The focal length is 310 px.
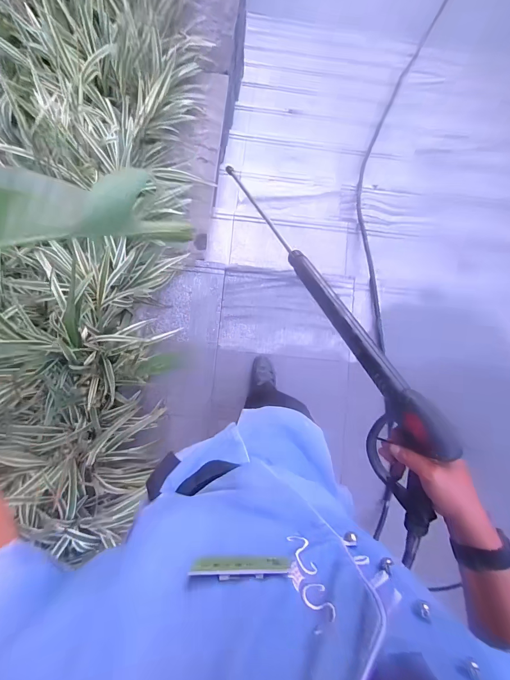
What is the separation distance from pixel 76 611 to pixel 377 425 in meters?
0.473

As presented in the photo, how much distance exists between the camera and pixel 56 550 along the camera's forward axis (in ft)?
3.399

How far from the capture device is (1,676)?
17.8 cm

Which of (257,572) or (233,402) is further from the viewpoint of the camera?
(233,402)

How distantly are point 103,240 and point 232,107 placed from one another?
168.4 centimetres

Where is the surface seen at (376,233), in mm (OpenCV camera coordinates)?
(678, -593, 1751)

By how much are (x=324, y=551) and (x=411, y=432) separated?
26.6 centimetres

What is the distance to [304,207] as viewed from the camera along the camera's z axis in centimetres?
192.7

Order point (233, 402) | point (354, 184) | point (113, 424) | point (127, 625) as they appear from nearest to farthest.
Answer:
1. point (127, 625)
2. point (113, 424)
3. point (233, 402)
4. point (354, 184)

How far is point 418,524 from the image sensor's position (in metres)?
0.471

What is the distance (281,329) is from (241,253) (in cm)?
48.1

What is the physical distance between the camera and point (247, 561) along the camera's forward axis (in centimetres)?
22.3

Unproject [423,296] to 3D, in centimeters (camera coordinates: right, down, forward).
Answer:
(74.9, -19.4, 139.8)

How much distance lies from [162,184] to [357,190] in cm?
113.9

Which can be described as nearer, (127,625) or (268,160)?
(127,625)

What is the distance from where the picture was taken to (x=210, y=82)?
1.519m

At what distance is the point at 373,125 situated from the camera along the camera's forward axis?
7.377 ft

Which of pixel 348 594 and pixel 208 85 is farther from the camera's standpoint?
pixel 208 85

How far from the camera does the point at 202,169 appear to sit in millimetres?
1491

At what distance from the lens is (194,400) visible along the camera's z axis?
1401 mm

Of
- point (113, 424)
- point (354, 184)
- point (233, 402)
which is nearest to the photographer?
point (113, 424)

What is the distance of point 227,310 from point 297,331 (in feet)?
1.119

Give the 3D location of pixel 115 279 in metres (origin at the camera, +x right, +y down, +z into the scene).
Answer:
(-0.562, -0.247, 1.271)
